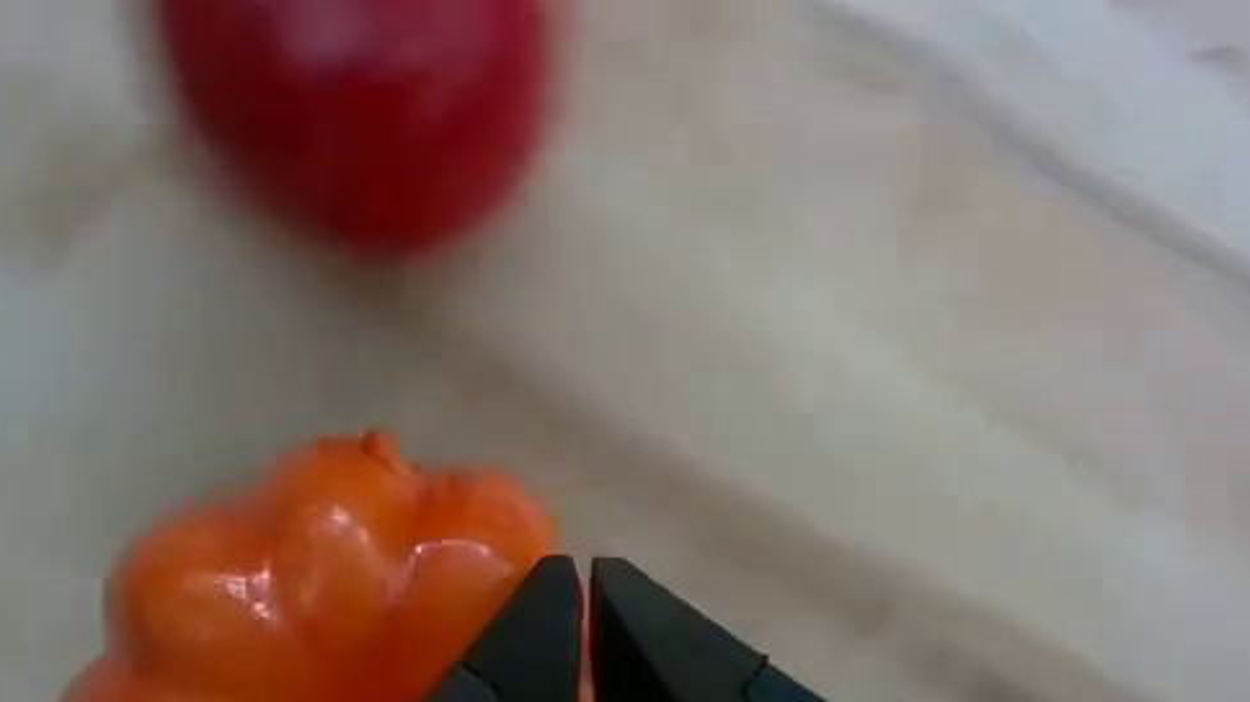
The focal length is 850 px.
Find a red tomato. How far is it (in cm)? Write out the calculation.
Pixel: (360, 101)
Endpoints: (197, 126), (541, 126)
Span in pixels = 541 − 197 = 344 px
True span ≈ 5.3 cm
Distance = focal length × true span ÷ span in pixels = 850 × 5.3 ÷ 344 = 13.1 cm
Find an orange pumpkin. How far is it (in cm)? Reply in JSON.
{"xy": [303, 597], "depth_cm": 11.5}
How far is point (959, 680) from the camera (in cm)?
16.7
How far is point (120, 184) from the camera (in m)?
0.166
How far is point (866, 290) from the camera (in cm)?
17.2
